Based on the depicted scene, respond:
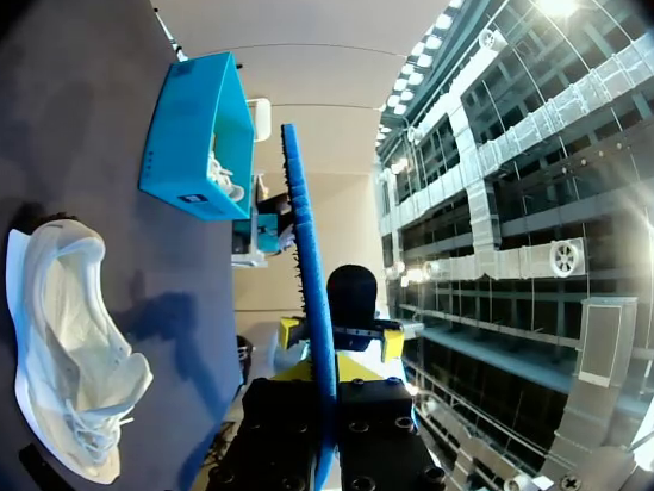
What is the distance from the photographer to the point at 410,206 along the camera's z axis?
6.905m

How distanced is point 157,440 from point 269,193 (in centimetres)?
253.6

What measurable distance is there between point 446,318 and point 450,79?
20.558 feet

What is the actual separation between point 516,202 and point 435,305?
3688 mm

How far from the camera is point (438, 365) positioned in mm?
6096

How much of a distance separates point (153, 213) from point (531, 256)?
499.9 cm

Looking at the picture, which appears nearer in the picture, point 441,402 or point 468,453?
point 468,453

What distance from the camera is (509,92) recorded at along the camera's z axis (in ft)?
11.288

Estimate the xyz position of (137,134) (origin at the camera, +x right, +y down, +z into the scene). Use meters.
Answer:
(-0.328, -0.197, 0.314)

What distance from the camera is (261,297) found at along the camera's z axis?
2.323 meters

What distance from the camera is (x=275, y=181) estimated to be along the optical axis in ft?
8.757

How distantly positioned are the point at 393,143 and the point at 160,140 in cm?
804.7

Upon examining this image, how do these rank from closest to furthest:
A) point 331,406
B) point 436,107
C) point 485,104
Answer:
point 331,406 < point 485,104 < point 436,107

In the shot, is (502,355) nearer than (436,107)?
Yes

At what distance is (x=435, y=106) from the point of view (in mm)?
5358

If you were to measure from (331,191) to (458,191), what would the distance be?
3892 mm

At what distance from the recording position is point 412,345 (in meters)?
7.095

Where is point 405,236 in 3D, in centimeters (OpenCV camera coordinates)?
(245.3, -29.2, 762.6)

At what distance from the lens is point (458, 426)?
15.076 ft

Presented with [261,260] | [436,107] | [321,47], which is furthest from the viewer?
[436,107]

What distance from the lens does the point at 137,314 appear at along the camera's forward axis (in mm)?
329

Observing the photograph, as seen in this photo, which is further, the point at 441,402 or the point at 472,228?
the point at 441,402

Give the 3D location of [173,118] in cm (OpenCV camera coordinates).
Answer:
(-28.0, -23.5, 35.5)
